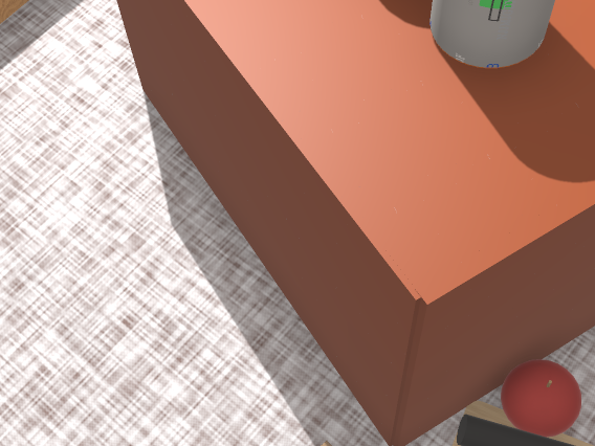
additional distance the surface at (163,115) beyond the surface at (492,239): 40 cm
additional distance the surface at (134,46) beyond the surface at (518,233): 35 cm
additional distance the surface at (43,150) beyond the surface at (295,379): 13 cm
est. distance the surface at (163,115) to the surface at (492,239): 48 cm
